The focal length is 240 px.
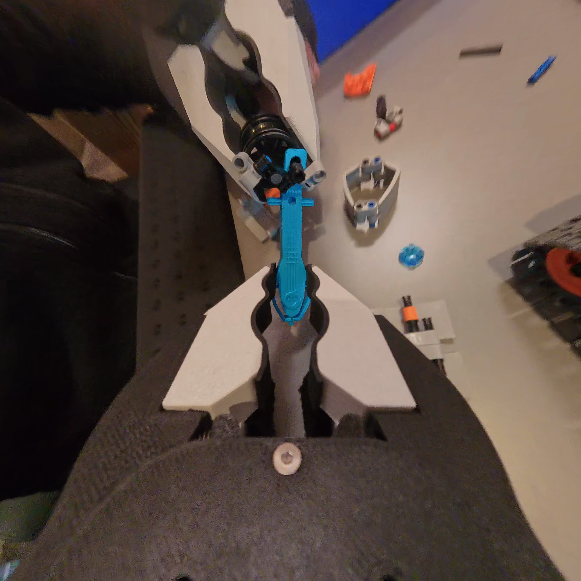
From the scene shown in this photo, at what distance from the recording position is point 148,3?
0.471 ft

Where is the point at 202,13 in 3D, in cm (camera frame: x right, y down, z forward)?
(-5.1, -16.1, 14.2)

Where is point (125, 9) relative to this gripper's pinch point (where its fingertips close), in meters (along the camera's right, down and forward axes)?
(-0.154, -0.248, 0.075)

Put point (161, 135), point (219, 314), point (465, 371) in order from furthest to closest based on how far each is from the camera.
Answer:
1. point (161, 135)
2. point (465, 371)
3. point (219, 314)

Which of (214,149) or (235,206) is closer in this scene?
(214,149)

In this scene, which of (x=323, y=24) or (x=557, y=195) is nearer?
(x=557, y=195)

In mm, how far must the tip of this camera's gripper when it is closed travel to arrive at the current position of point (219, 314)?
70

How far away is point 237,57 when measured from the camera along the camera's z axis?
160 millimetres

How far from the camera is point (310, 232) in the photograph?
0.683 feet

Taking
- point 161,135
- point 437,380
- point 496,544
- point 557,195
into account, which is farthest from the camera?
point 161,135

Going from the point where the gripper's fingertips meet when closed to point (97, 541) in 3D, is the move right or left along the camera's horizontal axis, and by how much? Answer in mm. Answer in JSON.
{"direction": "left", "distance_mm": 32}

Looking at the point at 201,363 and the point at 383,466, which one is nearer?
the point at 383,466

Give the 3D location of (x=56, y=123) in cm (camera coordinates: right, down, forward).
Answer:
(-114.0, -81.3, 118.6)

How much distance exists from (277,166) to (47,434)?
26.1 cm

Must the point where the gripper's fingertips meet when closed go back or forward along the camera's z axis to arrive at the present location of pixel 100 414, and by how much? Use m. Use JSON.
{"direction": "forward", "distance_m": 0.065}

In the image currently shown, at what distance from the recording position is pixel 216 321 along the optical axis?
90 mm

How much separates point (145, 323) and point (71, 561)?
0.187m

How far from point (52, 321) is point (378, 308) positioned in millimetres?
234

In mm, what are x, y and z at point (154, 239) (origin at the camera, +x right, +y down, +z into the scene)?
(-132, -50, 236)

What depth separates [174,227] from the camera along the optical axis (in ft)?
0.763

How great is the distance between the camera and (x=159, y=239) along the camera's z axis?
233 millimetres

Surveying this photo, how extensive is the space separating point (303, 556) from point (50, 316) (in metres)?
0.225

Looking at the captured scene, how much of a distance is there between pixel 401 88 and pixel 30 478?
0.471 meters

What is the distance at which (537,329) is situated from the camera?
13.7cm

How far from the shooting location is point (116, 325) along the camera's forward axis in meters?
0.223

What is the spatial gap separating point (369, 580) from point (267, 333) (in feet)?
0.504

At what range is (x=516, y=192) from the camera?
0.167 m
